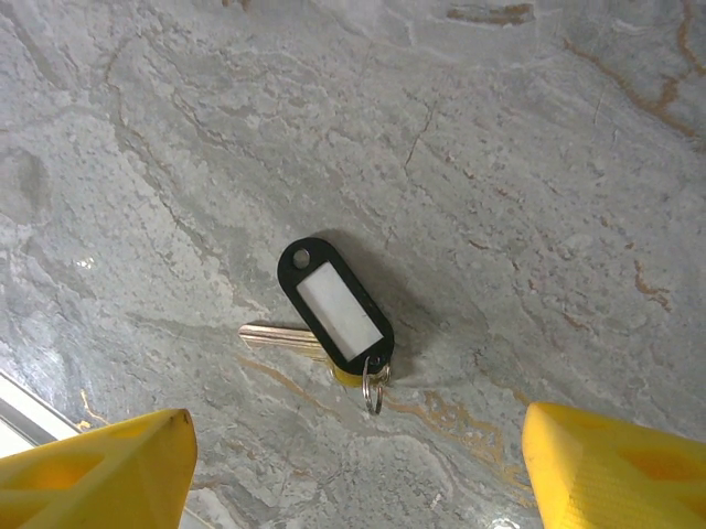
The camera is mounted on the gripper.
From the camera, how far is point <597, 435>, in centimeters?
7.5cm.
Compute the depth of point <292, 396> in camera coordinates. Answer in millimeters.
146mm.
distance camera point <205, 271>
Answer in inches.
5.9in.
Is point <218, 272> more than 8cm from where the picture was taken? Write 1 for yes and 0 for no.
1
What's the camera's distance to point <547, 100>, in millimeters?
121mm.
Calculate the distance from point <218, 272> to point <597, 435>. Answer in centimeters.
11.9cm.
